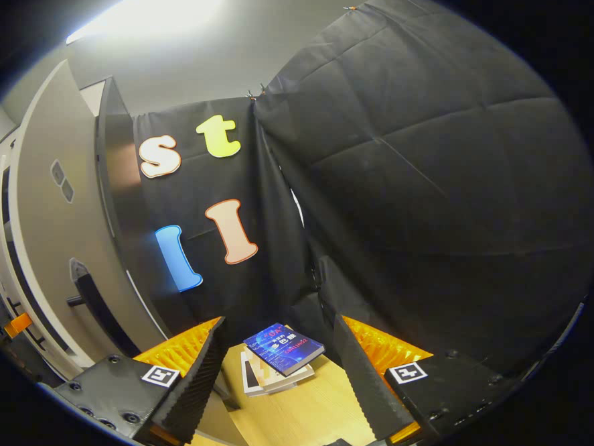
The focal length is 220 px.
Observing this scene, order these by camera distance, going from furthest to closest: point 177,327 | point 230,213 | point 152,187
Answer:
point 230,213 > point 152,187 > point 177,327

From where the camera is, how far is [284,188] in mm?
1014

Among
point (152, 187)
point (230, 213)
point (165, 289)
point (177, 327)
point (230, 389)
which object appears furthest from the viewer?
point (230, 213)

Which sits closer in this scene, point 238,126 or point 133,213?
point 133,213

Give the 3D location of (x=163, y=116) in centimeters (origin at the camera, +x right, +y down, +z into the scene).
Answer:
(-64.4, -61.2, 78.7)

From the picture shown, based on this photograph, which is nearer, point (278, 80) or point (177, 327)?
point (177, 327)

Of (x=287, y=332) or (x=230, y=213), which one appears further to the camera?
(x=230, y=213)

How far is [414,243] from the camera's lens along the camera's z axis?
0.538m

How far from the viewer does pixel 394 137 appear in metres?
0.465

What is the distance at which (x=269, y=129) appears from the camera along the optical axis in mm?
960

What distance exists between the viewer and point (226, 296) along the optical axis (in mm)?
896

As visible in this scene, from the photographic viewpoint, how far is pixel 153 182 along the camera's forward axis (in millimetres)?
746

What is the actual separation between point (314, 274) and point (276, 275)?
18.9 centimetres

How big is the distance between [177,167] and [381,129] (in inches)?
32.69

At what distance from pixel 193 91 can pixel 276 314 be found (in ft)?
4.961

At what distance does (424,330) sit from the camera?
1.907ft

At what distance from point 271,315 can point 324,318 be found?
281 mm

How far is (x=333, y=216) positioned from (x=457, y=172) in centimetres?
51.1

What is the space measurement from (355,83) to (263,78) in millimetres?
938

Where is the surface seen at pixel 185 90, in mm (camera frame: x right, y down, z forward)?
(-611, -869, 881)

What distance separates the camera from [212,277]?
34.15 inches

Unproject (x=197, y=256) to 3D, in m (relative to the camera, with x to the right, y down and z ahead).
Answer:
(-0.425, 0.163, 0.840)

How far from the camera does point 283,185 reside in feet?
3.331
